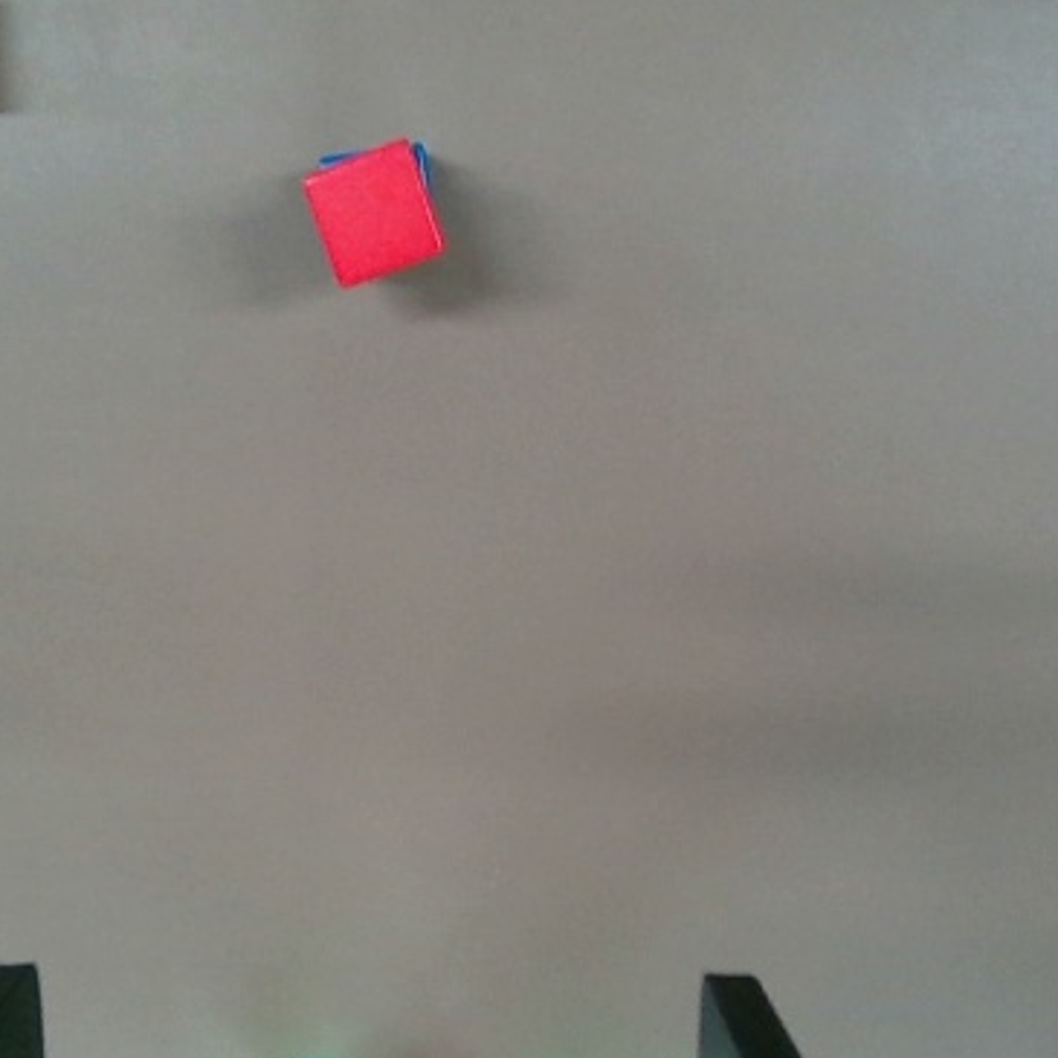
the red block breadth: 5 centimetres
